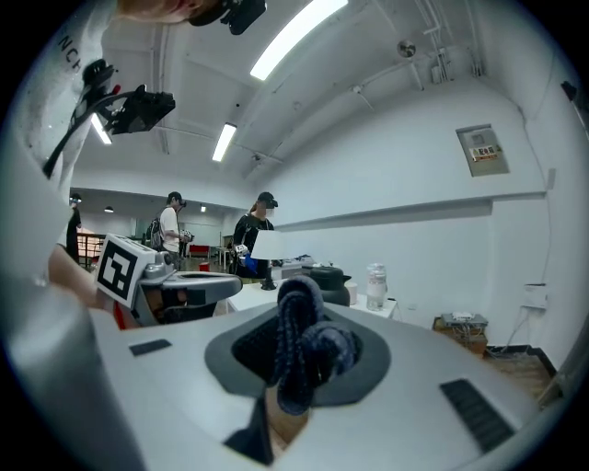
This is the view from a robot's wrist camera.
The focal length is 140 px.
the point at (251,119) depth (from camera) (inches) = 82
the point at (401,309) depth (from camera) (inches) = 51
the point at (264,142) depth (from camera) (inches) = 109
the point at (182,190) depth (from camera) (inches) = 120
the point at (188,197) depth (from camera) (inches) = 125
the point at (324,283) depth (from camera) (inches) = 13
